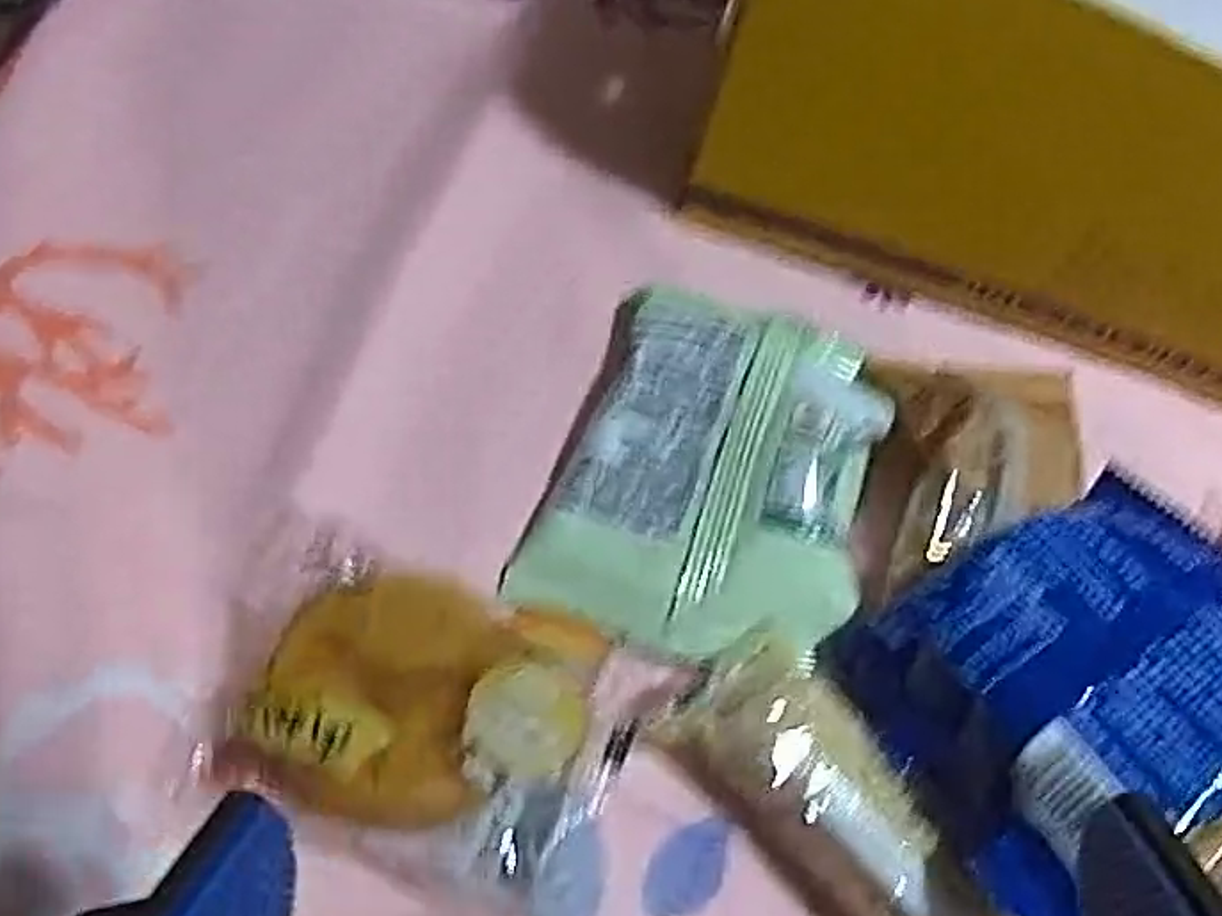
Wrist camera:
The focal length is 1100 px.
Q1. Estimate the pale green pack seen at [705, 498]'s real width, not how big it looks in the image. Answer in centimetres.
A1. 7.0cm

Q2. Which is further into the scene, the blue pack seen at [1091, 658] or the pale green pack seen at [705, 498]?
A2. the pale green pack

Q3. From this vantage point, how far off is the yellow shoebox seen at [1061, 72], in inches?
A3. 10.1in

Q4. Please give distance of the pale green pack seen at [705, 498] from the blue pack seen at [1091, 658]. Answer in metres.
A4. 0.098m

